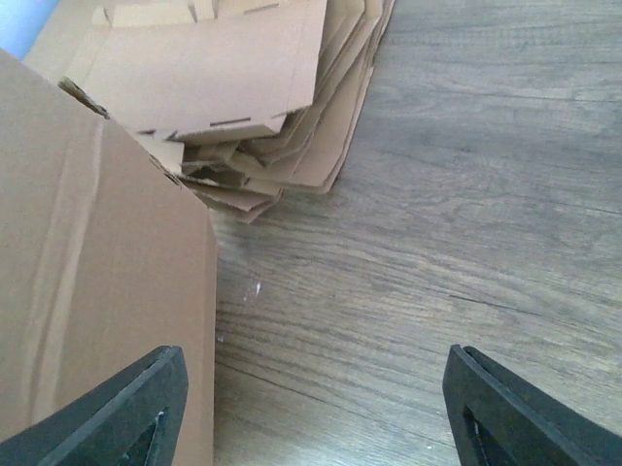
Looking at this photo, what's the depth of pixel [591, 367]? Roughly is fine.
12 in

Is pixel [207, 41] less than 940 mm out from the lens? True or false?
True

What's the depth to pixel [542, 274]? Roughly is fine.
13 in

